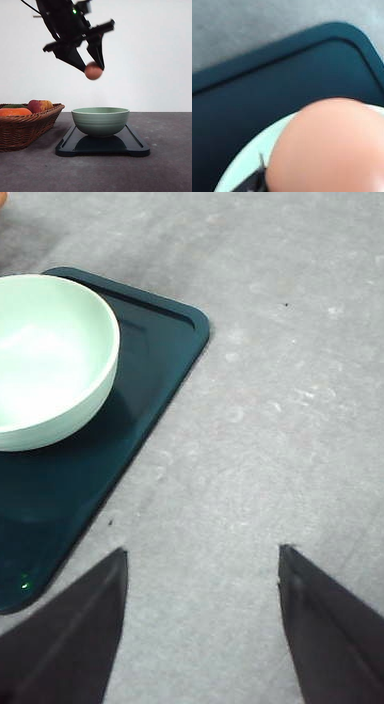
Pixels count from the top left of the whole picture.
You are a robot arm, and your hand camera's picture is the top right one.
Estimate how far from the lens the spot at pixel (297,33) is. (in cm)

32.3 cm

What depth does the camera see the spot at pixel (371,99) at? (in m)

0.303 m

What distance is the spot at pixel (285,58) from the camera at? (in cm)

31.2 cm

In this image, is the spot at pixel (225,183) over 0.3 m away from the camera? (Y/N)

N

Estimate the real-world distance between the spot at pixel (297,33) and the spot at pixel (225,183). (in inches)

5.4 in

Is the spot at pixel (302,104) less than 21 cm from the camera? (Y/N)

N

